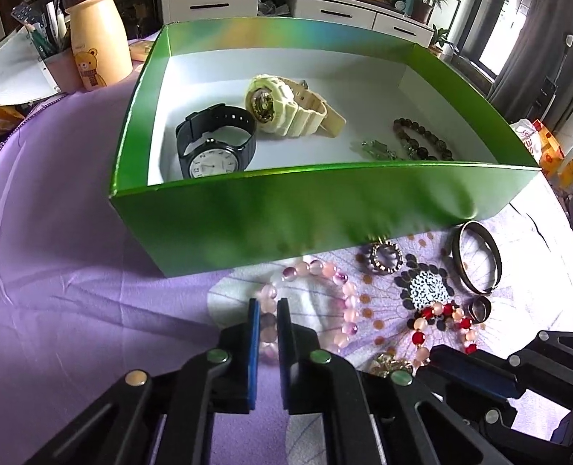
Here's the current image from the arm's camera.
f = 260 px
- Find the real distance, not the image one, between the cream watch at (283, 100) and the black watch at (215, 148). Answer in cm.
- 6.3 cm.
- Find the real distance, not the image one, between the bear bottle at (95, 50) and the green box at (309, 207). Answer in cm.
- 29.9 cm.
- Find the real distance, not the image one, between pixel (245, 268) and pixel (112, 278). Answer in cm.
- 7.6 cm.
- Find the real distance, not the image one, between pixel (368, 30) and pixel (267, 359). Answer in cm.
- 30.5 cm.
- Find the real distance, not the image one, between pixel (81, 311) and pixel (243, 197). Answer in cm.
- 11.5 cm.
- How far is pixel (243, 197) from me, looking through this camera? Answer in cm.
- 8.5 cm.
